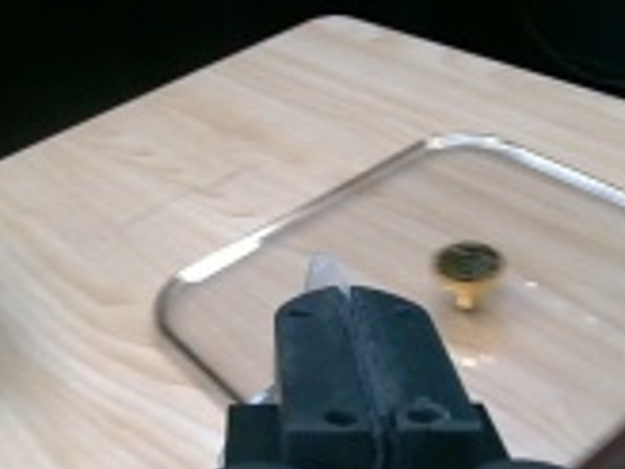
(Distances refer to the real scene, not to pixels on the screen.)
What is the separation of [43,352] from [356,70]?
13.66 inches

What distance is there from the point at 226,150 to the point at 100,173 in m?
0.088

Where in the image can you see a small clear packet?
(325, 276)

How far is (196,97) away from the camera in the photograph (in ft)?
2.133

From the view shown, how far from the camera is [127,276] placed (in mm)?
469

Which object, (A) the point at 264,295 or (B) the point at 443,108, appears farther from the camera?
(B) the point at 443,108

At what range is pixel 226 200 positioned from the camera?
1.717 ft

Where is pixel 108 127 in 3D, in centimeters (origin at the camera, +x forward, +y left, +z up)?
(62.7, 15.5, 8.0)

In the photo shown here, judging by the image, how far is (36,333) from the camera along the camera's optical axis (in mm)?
436

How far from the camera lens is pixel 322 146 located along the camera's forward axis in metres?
0.563

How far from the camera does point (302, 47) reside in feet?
2.304

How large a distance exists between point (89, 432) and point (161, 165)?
0.241 meters

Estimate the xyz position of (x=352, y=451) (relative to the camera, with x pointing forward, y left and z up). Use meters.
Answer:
(0.079, -0.004, -0.021)

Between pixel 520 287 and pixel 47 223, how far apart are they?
0.295 meters

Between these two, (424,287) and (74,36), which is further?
(74,36)

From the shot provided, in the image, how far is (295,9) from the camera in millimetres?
1616

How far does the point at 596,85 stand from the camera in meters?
1.772

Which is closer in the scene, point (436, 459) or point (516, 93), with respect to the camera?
point (436, 459)
